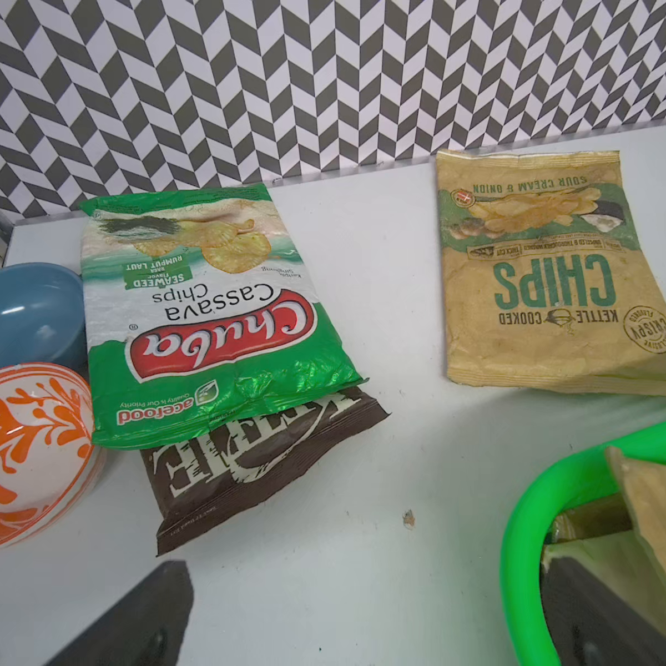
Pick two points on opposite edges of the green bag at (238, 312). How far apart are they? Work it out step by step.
Real span: about 19.3 cm
Edge pixels: (86, 325), (321, 306)
Apparent span = sqrt((321 - 86)^2 + (325 - 306)^2) = 236 px
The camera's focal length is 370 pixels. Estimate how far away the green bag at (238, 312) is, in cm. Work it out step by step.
Distance = focal length * real span / apparent span = 370 * 19.3 / 236 = 30.3 cm
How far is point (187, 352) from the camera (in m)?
0.289
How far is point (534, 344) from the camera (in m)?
0.330
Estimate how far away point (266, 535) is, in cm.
27.3
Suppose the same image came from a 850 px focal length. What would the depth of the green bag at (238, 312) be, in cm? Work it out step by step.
Distance = focal length * real span / apparent span = 850 * 19.3 / 236 = 69.5 cm
